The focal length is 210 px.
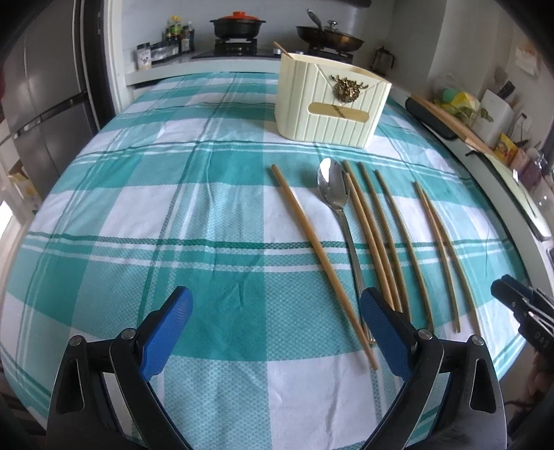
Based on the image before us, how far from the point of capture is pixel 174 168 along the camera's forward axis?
0.783 ft

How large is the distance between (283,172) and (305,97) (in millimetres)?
113

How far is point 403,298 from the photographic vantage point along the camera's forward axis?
0.528 ft

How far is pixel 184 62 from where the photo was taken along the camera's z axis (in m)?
0.527

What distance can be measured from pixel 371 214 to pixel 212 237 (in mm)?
166

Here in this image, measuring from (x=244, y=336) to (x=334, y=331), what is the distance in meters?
0.066

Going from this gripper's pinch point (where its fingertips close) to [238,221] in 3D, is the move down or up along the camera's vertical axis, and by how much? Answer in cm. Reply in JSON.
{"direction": "up", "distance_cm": 4.2}

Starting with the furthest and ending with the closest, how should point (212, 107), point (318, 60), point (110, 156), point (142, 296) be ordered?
point (212, 107) > point (318, 60) > point (110, 156) > point (142, 296)

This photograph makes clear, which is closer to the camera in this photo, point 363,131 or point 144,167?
point 144,167

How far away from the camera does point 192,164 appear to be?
0.244 metres

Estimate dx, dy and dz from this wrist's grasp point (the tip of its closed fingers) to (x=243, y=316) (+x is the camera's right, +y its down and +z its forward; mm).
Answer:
(-23, 28, 14)

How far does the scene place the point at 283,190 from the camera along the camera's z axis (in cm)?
23.0

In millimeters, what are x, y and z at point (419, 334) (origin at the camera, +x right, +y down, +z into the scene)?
(59, 43, 65)

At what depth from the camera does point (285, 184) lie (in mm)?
230

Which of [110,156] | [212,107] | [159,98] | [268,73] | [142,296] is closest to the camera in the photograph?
[142,296]

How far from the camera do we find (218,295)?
152mm

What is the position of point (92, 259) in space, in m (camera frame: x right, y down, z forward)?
(-0.177, 0.029, 0.150)

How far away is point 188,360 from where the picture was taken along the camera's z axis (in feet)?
0.385

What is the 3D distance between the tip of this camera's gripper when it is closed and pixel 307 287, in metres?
0.044

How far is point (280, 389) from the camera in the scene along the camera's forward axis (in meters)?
0.112

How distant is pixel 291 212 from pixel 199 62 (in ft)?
2.265

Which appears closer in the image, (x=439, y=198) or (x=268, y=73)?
(x=439, y=198)

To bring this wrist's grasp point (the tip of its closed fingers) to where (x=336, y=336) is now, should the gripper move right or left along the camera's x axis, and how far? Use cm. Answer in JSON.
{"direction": "right", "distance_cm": 4.5}

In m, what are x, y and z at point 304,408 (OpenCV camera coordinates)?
(0.020, 0.119, 0.104)

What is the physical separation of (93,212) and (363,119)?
0.390 meters

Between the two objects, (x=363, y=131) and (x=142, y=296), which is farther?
(x=363, y=131)

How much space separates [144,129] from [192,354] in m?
0.367
